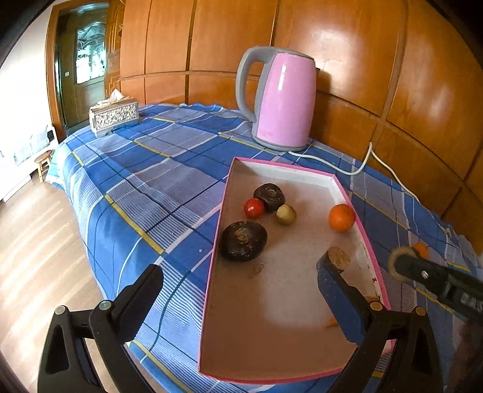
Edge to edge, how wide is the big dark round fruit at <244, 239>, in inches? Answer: 1.8in
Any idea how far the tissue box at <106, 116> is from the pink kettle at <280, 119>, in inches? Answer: 20.4in
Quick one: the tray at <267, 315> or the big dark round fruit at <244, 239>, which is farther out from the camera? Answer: the big dark round fruit
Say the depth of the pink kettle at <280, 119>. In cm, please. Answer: 36.8cm
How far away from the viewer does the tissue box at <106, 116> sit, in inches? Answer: 16.2in
